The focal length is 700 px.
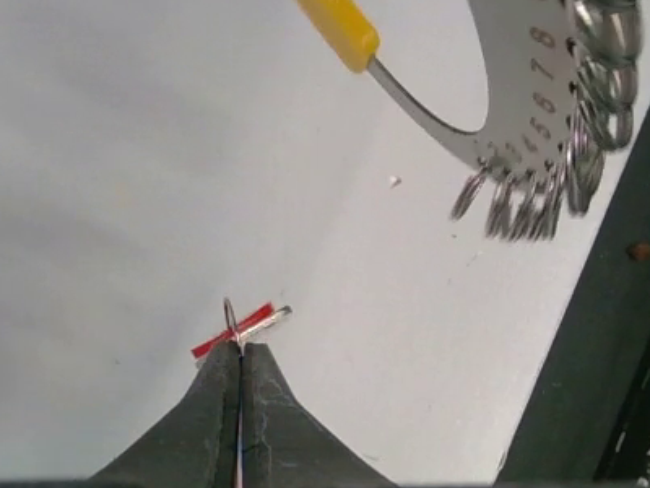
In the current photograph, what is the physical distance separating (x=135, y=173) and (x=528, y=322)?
0.148 meters

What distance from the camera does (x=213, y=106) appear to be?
0.258 metres

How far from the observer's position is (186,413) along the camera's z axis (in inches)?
3.95

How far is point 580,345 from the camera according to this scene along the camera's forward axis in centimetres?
24.5

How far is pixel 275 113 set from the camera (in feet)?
0.845

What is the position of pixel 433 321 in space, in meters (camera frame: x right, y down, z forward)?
(0.036, 0.027, 0.244)

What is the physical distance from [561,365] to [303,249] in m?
0.096

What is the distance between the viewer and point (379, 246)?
0.249 metres

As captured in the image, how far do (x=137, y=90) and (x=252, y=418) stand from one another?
0.192 meters

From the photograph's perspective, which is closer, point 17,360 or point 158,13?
point 17,360

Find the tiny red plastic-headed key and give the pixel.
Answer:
(236,331)

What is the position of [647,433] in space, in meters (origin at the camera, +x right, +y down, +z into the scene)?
(0.105, 0.062, 0.237)

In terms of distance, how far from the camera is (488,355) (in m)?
0.242

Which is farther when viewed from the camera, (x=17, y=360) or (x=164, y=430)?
(x=17, y=360)

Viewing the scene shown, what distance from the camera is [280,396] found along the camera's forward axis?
110 mm

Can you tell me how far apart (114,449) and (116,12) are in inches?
6.46

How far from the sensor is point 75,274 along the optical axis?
24.9 centimetres
